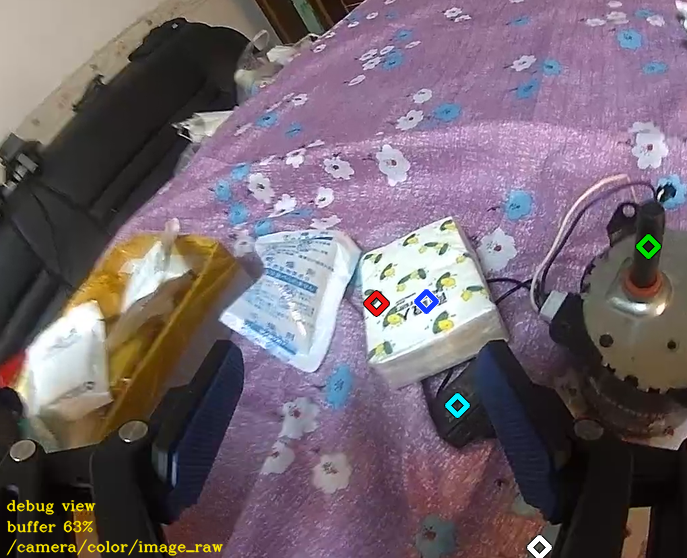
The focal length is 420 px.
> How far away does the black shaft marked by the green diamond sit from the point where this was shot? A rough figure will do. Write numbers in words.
eighty-four millimetres
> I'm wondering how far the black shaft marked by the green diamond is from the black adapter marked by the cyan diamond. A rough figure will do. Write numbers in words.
ninety-two millimetres
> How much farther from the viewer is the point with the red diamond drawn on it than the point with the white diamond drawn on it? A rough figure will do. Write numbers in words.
sixty-nine millimetres
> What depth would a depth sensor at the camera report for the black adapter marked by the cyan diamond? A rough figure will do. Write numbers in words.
one hundred forty-nine millimetres
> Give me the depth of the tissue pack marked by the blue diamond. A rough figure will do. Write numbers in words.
one hundred sixty-four millimetres
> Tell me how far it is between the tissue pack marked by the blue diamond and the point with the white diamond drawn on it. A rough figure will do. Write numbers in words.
one hundred eight millimetres
